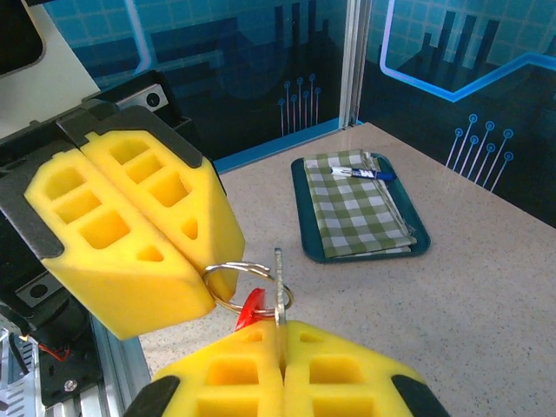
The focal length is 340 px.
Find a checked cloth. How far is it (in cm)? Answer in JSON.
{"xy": [360, 221], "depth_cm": 63.2}
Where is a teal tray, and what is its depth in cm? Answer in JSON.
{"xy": [311, 242], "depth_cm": 59.5}
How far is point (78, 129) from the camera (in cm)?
11.3
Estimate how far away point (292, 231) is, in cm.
63.2
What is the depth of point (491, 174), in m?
0.679
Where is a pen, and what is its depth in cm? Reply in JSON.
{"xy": [340, 171], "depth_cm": 73.5}
